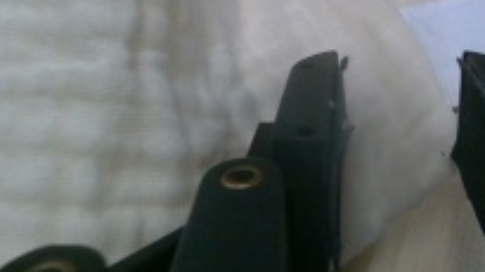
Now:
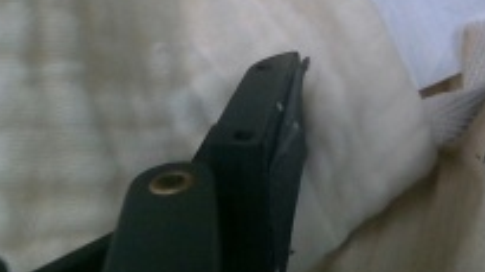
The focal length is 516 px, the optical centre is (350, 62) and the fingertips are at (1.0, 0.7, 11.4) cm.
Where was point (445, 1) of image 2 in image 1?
[471, 36]
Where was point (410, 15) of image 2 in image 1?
[442, 46]
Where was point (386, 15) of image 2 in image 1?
[423, 42]
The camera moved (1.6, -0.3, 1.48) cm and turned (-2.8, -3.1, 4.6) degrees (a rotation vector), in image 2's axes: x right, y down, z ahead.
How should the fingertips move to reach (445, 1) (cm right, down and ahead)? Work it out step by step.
Same point in image 1: (471, 36)
Lens distortion: small
Corrected for the turn = (471, 36) rotated by (2.8, 3.1, -4.6) degrees = (498, -1)
Shift in x = 498 - 445 = 53 px
Pixels from centre = 498 - 350 = 148 px
Depth = (focal length * move right - pixels from centre * move ahead) / shift = (516 * 1.6 - 148 * 1.48) / 53 = (825.6 - 219.04) / 53 = 606.56 / 53 = 11.4 cm
Right of the camera = (x - centre x) * depth / focal length = (445 - 350) * 11.4 / 516 = 2.1 cm
Down from the camera = (y - centre y) * depth / focal length = (1 - 62) * 11.4 / 516 = -1.3 cm
From the fingertips = (right, down, depth) - fingertips = (2.1, -1.3, 11.4) - (1.0, 0.7, 11.4) = (1.1, -2.0, 0.0) cm
Between the fingers? no
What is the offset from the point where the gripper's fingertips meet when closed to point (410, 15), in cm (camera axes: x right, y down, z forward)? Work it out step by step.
Same point in image 1: (442, 46)
Lens distortion: small
Corrected for the turn = (442, 46) rotated by (2.8, 3.1, -4.6) degrees = (469, 12)
Shift in x = 469 - 410 = 59 px
Pixels from centre = 469 - 350 = 119 px
Depth = (focal length * move right - pixels from centre * move ahead) / shift = (516 * 1.6 - 119 * 1.48) / 59 = (825.6 - 176.12) / 59 = 649.48 / 59 = 11.0 cm
Right of the camera = (x - centre x) * depth / focal length = (410 - 350) * 11.0 / 516 = 1.3 cm
Down from the camera = (y - centre y) * depth / focal length = (15 - 62) * 11.0 / 516 = -1.0 cm
From the fingertips = (right, down, depth) - fingertips = (1.3, -1.0, 11.0) - (1.0, 0.7, 11.4) = (0.3, -1.7, -0.4) cm
Between the fingers? maybe
